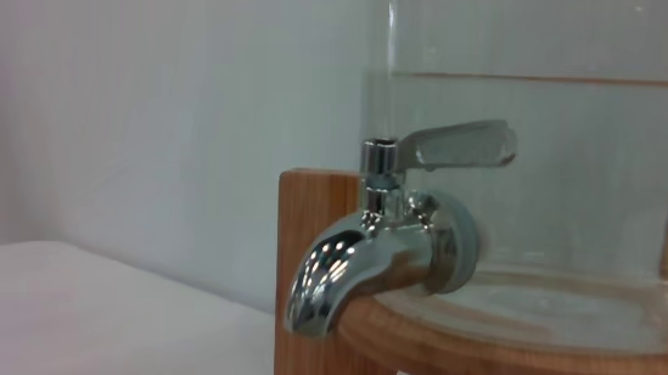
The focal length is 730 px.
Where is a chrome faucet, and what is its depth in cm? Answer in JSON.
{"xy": [407, 238], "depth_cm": 21.2}
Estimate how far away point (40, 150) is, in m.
0.758
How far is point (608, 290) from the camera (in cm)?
22.1
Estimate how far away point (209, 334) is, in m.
0.515
